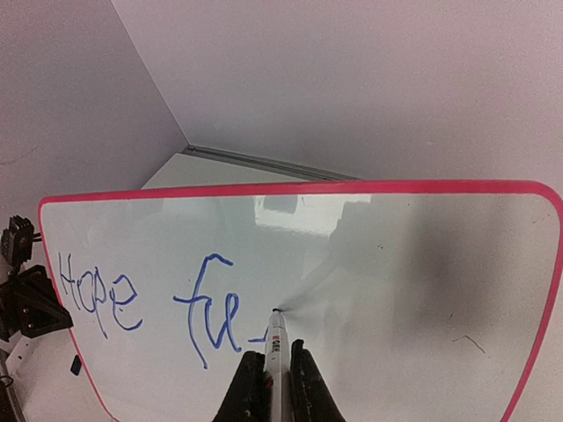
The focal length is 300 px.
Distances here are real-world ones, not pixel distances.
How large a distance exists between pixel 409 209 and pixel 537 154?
1.047ft

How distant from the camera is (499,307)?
0.12 m

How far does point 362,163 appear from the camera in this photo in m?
0.49

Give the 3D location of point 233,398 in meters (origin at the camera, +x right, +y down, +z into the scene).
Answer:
(-0.010, 0.045, 0.063)

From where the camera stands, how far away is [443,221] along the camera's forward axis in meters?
0.12

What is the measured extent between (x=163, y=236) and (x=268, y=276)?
0.07 metres

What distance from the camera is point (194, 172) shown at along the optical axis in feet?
2.20

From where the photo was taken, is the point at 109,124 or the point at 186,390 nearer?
the point at 186,390

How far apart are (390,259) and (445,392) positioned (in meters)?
0.10

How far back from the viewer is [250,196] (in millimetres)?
156

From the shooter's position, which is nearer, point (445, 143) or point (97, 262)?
point (97, 262)

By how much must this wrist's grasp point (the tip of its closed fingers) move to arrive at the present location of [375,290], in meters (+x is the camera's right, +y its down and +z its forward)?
(0.047, -0.011, 0.049)

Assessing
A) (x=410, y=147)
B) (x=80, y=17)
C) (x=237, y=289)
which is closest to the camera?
(x=237, y=289)

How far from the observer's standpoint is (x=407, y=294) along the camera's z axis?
137mm

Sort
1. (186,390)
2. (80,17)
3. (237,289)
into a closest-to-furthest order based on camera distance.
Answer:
(237,289), (186,390), (80,17)

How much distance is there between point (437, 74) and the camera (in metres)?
0.30

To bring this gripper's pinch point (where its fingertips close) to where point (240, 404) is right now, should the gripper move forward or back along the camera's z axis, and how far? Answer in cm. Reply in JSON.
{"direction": "back", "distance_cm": 3.3}

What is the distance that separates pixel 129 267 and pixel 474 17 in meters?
0.40

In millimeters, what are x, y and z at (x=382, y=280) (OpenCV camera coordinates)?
(52, 34, 140)

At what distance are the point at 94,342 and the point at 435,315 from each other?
12.18 inches

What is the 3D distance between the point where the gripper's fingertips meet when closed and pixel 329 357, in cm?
7.9

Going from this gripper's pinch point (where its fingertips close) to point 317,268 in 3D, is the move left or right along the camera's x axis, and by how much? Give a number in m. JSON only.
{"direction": "right", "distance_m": 0.019}

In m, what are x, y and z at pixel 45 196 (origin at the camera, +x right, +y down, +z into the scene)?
(-0.492, -0.031, 0.519)

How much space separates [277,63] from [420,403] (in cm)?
45.8

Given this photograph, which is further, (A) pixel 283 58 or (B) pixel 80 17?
(B) pixel 80 17

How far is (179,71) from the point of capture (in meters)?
0.58

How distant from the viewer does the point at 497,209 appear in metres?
0.11
